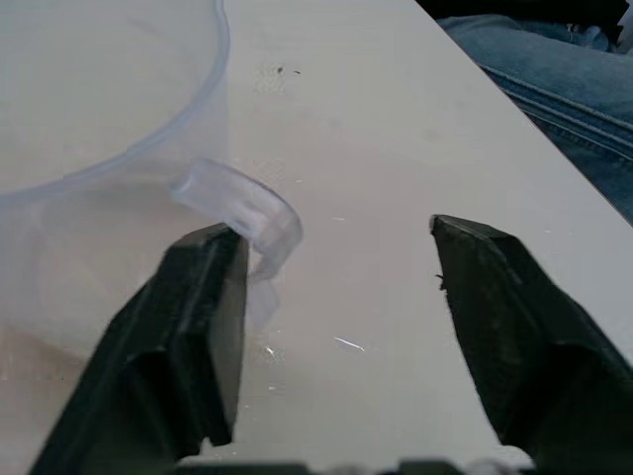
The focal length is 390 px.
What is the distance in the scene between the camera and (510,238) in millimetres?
76

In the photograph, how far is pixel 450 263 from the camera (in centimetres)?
9.1

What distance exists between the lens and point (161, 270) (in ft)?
0.22

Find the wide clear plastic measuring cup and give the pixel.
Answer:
(100, 119)

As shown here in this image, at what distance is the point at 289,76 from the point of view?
0.25m

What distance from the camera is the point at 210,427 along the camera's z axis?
0.218 feet

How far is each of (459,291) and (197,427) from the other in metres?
0.06

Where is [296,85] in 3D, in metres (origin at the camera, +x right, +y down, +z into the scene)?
(-0.013, -0.095, 0.245)

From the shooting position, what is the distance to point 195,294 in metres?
0.06

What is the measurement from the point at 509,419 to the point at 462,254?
1.26 inches

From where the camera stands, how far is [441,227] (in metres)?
0.10

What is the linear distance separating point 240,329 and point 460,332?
1.91 inches

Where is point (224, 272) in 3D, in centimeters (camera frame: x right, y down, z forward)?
(-1.6, 0.7, 6.7)

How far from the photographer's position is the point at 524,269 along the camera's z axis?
6.7cm
